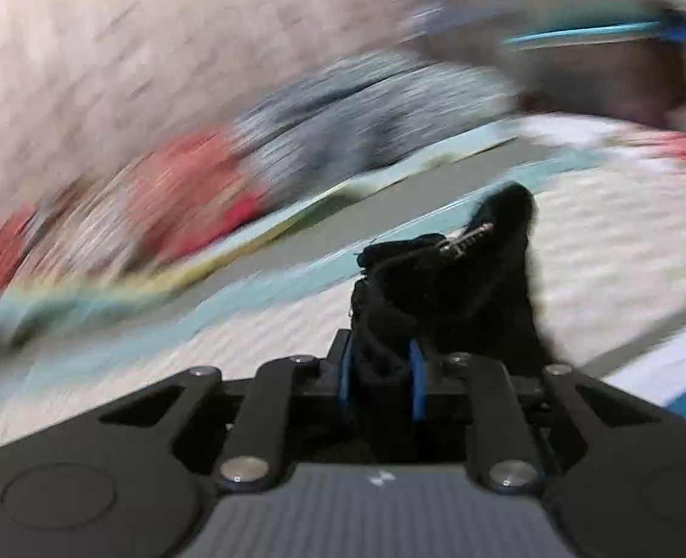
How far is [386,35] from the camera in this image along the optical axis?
4.563 ft

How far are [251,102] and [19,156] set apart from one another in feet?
2.844

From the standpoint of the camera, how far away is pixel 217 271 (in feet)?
2.213

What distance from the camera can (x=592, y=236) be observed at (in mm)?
350

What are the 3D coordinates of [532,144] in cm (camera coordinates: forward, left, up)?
(61.0, -28.0, 19.5)

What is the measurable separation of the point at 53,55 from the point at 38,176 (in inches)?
16.27

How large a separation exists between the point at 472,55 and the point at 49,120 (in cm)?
134.4

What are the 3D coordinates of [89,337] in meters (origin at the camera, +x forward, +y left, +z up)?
(0.656, 0.414, -0.105)

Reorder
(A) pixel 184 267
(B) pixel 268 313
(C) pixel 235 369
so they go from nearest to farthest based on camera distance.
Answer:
(C) pixel 235 369 → (B) pixel 268 313 → (A) pixel 184 267

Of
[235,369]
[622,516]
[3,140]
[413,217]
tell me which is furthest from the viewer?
[3,140]

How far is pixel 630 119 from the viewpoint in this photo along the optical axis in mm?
603

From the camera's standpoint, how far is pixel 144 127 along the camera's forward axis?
1334mm

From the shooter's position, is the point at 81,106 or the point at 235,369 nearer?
the point at 235,369

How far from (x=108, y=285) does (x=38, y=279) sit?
208 mm

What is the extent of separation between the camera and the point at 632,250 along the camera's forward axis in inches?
12.12

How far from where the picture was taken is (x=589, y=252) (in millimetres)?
334

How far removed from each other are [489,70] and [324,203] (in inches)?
21.32

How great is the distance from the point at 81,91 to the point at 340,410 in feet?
5.112

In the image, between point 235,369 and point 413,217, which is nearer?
point 235,369

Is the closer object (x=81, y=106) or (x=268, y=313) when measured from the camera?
(x=268, y=313)

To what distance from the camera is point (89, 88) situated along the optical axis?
1228mm

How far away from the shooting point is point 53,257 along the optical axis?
0.804m

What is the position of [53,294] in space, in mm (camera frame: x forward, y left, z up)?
(752, 562, -45)
